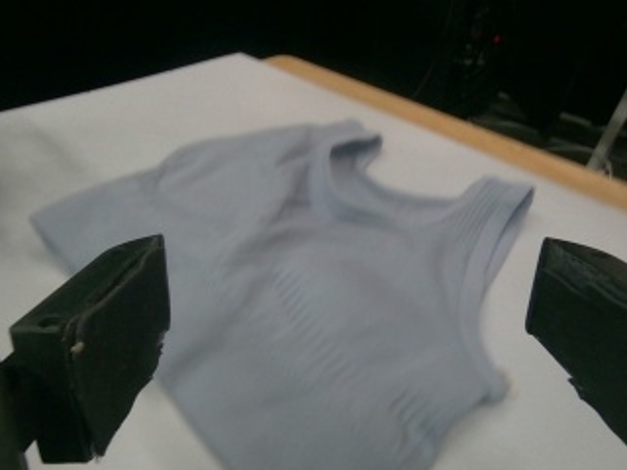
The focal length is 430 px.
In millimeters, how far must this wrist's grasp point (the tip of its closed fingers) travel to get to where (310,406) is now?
143

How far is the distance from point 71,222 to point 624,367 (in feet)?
1.10

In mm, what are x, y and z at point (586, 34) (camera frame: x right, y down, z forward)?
(992, -730, 1553)

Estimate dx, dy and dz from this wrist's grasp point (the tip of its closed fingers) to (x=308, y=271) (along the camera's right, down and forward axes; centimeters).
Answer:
(-1.0, 1.8, 18.1)

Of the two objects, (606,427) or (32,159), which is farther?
(32,159)

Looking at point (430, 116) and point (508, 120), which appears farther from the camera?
point (508, 120)

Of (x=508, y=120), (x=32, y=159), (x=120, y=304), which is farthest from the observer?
(x=508, y=120)

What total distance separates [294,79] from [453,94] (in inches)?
55.22

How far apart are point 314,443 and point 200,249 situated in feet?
0.48

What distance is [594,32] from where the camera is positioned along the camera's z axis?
1.53 meters

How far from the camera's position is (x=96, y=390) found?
0.07 m

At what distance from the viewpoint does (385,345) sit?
258 millimetres

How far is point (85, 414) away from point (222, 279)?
8.34 inches

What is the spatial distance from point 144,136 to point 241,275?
0.28m

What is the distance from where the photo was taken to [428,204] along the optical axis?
0.38m

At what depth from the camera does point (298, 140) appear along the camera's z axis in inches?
15.52

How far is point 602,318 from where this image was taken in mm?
74

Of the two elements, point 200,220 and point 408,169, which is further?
point 408,169

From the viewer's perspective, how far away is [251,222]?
30.9 centimetres

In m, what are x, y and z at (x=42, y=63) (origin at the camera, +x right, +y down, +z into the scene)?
(-0.511, -0.323, 0.784)

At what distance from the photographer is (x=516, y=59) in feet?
6.44

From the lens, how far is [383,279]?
0.30 metres

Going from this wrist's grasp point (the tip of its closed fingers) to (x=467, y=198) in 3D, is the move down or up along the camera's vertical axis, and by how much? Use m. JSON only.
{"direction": "up", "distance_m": 0.038}

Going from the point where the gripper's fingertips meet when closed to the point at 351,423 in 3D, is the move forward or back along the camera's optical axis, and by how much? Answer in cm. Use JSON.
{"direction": "forward", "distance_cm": 10.9}

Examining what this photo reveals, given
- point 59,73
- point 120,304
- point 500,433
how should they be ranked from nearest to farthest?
point 120,304
point 500,433
point 59,73

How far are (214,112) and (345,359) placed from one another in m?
0.38

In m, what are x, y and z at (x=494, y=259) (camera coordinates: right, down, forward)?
(0.142, 0.019, 0.335)
